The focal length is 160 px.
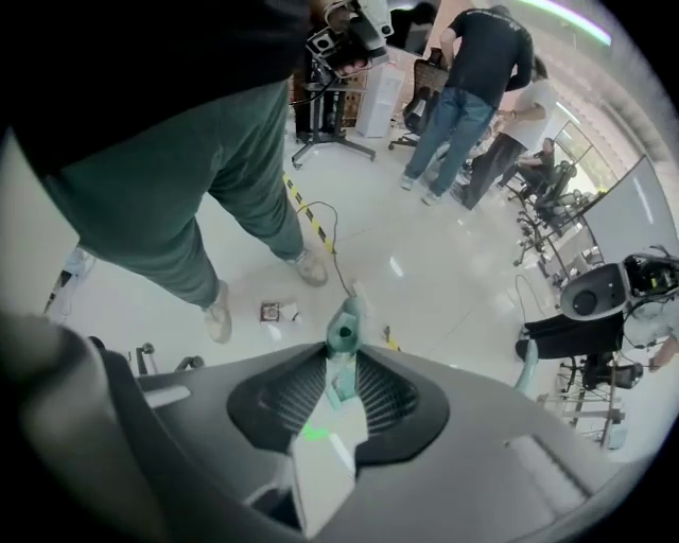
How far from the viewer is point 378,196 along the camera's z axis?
3.760 ft

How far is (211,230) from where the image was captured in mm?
849

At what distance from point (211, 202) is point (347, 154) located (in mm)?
1230

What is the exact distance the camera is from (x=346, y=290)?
832mm

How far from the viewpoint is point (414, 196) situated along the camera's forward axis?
4.005ft

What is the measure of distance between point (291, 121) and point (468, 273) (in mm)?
2546

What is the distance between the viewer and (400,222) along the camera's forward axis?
1078mm

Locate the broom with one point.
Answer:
(345, 332)

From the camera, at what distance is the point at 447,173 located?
3.541 feet

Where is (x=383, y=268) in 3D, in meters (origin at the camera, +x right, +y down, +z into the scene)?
(0.240, 0.008, 0.913)

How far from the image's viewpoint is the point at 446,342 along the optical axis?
0.794 m

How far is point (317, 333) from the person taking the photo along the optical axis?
728 millimetres

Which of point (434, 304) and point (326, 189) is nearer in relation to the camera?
point (434, 304)

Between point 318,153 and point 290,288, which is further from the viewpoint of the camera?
point 318,153

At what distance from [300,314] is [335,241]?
0.457m

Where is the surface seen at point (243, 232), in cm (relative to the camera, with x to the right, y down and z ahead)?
(-59.8, -21.1, 87.3)

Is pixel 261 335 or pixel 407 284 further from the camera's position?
pixel 407 284

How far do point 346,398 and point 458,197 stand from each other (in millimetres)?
1922
